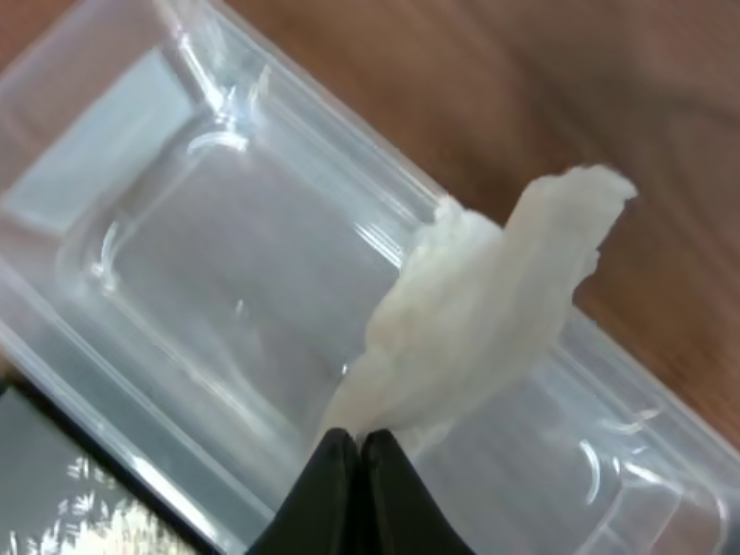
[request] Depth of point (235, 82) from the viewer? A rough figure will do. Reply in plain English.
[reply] The camera is 11 in from point (235, 82).
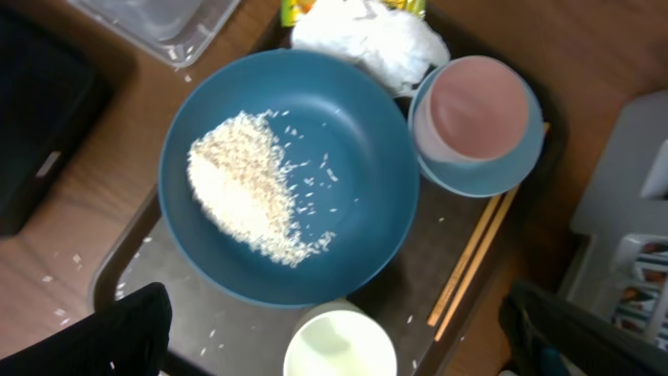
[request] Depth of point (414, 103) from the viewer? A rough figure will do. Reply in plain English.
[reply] The camera is 11 in from point (414, 103).
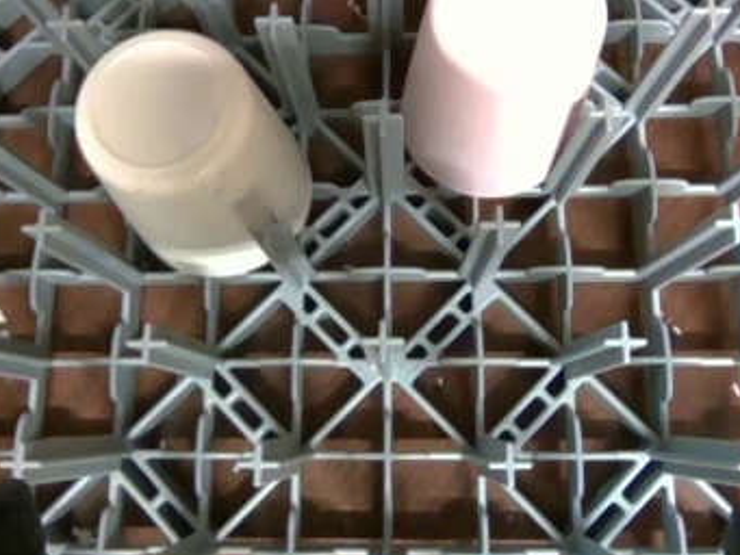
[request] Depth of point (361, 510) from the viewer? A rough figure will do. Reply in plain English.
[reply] The camera is 12 in from point (361, 510).
